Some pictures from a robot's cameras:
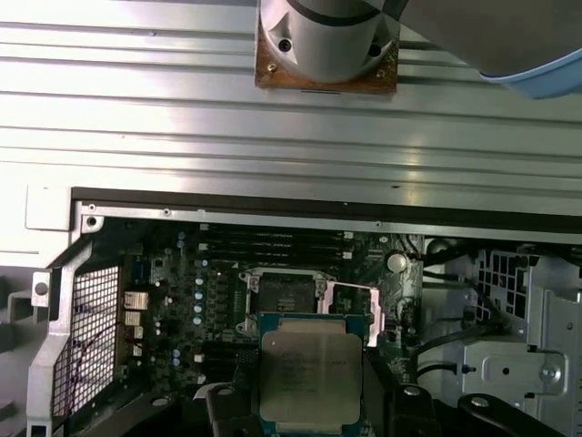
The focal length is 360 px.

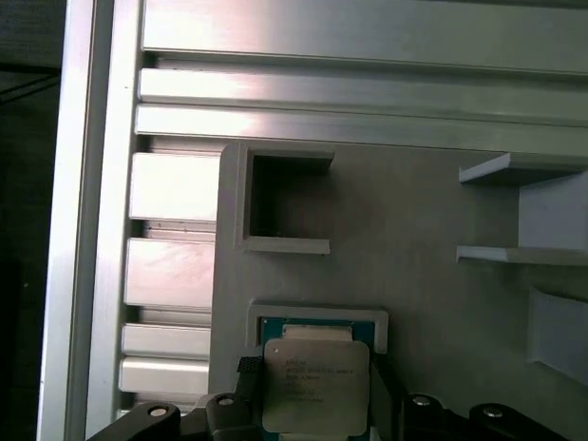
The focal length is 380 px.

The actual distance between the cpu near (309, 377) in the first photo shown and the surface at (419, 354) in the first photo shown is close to 25 centimeters.
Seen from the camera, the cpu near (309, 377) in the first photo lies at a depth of 15 centimeters.
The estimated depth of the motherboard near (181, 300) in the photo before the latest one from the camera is 38 centimeters.
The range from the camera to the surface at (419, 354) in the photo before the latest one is 36 centimeters.
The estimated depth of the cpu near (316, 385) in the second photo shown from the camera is 15 centimeters.
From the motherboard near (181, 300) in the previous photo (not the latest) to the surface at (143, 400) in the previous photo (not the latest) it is 29 centimeters.
